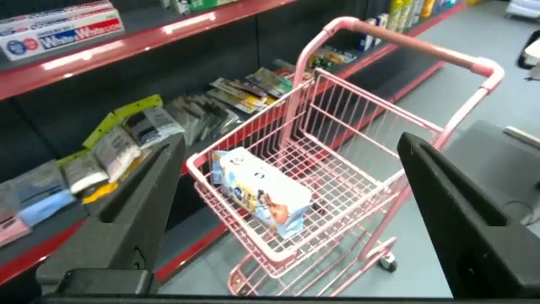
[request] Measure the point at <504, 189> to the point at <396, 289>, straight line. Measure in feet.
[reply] 2.7 feet.
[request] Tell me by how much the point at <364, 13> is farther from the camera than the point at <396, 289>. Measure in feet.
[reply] 1.6 feet.
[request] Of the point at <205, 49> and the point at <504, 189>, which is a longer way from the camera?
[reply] The point at <504, 189>.
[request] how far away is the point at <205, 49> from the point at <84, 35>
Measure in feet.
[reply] 1.8 feet.
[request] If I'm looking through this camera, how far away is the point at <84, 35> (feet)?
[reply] 1.9 feet.
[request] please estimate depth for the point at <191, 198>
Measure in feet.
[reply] 4.0 feet.
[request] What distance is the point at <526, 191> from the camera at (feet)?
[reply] 4.6 feet.
